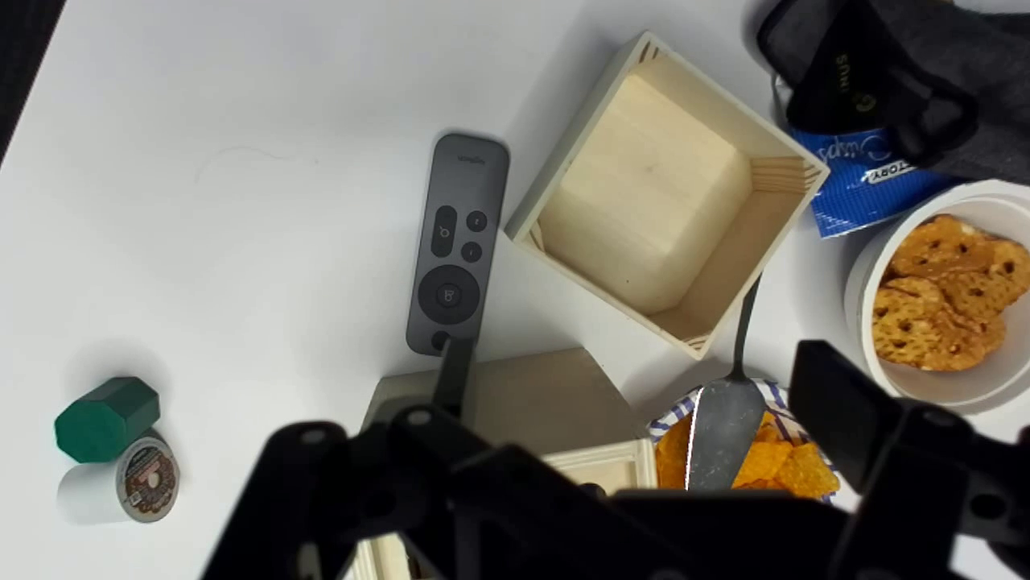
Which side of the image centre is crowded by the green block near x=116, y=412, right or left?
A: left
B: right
A
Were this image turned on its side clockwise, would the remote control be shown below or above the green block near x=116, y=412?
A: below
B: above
A
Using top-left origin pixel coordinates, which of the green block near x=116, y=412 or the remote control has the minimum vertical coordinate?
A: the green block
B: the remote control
B
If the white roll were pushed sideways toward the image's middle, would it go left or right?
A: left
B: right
B
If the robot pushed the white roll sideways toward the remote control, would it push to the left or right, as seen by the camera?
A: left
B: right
B
